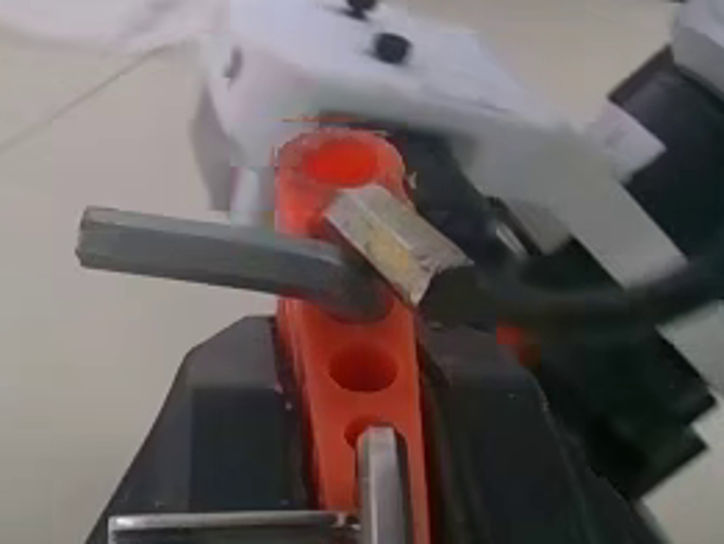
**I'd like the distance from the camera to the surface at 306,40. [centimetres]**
The depth is 14.9 centimetres.

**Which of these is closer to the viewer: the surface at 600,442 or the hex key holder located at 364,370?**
Going with the hex key holder located at 364,370.

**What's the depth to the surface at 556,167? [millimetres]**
154 millimetres, roughly.

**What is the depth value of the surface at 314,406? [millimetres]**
Estimated at 73 millimetres.

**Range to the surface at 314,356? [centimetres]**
It's about 7.6 centimetres away.

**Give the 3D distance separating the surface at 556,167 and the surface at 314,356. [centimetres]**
Estimated: 8.6 centimetres.

